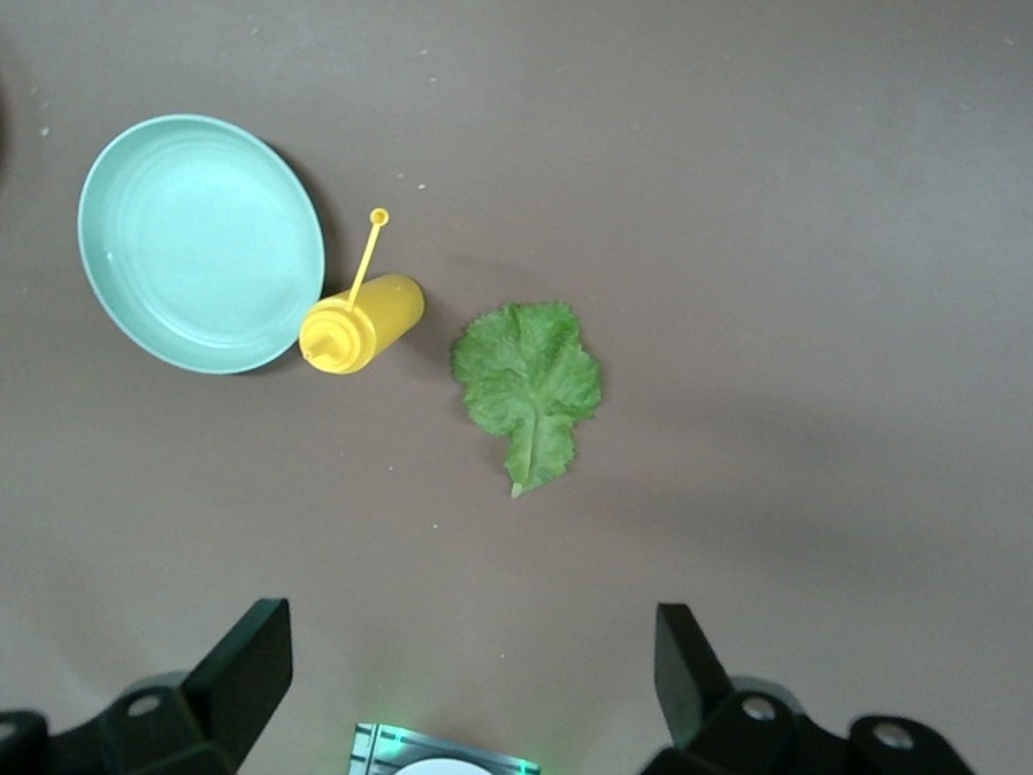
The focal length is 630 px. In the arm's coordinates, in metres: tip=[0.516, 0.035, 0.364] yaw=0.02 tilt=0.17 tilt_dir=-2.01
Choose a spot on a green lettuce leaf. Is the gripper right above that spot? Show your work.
Green lettuce leaf: pixel (522, 364)
Spot straight below the gripper: (534, 349)
Offset right in the image ≈ -0.010 m
Offset up in the image ≈ -0.013 m
Image right, in the arm's axes = (cos(yaw), sin(yaw)) = (cos(0.02), sin(0.02)) = (1.000, 0.020)
Image up, in the arm's axes = (-sin(yaw), cos(yaw)) = (-0.020, 1.000)
Move = offset right * image right + offset up * image up = -0.010 * (1.000, 0.020) + (-0.013) * (-0.020, 1.000) = (-0.010, -0.013) m
Goal = tip + move = (0.516, 0.035) + (-0.010, -0.013) = (0.506, 0.022) m
Distance to move = sqrt((-0.010)^2 + (-0.013)^2) = 0.016 m
Lined up (within 0.02 m)? 0.016 < 0.02, so yes
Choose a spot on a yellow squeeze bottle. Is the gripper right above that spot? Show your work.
Yellow squeeze bottle: pixel (349, 326)
Spot straight below the gripper: (534, 349)
Offset right in the image ≈ -0.103 m
Offset up in the image ≈ 0.041 m
Image right, in the arm's axes = (cos(yaw), sin(yaw)) = (cos(0.02), sin(0.02)) = (1.000, 0.020)
Image up, in the arm's axes = (-sin(yaw), cos(yaw)) = (-0.020, 1.000)
Move = offset right * image right + offset up * image up = -0.103 * (1.000, 0.020) + 0.041 * (-0.020, 1.000) = (-0.104, 0.039) m
Goal = tip + move = (0.516, 0.035) + (-0.104, 0.039) = (0.412, 0.074) m
Distance to move = sqrt((-0.104)^2 + 0.039^2) = 0.111 m
Lined up (within 0.02 m)? 0.111 >= 0.02, so no
